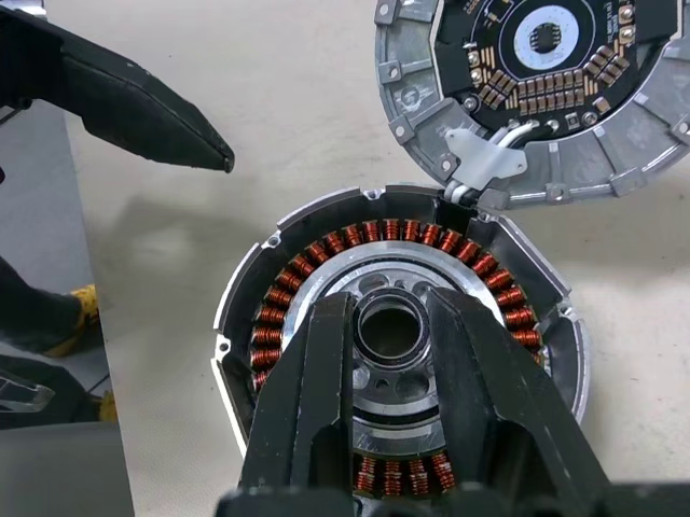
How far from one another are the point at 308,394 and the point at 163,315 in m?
0.111

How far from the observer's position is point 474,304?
3.37 inches

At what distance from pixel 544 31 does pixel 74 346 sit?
3.470 feet

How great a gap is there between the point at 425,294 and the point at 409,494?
0.165ft

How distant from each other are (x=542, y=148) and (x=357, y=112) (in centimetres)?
10.4

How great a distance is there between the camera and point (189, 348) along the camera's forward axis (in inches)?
5.89

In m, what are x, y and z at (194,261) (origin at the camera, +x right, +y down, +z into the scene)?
(-0.059, 0.000, 0.167)

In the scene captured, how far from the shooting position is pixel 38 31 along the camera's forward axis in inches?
4.80

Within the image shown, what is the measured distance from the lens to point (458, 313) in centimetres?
8.2

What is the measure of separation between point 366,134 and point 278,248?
8.7cm

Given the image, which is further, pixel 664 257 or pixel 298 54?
pixel 298 54

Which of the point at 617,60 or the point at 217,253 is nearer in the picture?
the point at 617,60

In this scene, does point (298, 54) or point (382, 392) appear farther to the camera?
point (298, 54)

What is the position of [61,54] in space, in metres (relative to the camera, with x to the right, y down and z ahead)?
(-0.083, -0.061, 0.122)

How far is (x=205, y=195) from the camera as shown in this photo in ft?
0.602

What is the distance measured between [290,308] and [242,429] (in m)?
0.035

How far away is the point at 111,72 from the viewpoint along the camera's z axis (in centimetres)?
12.2

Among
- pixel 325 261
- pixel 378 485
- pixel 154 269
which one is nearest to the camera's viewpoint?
pixel 378 485

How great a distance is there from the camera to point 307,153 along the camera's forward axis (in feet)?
0.624

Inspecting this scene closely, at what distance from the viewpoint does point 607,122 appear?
0.110 m

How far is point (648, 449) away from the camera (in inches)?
4.68

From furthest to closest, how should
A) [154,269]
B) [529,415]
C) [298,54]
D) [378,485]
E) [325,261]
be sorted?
[298,54]
[154,269]
[325,261]
[378,485]
[529,415]

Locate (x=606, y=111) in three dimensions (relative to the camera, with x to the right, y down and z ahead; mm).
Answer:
(70, -40, 113)
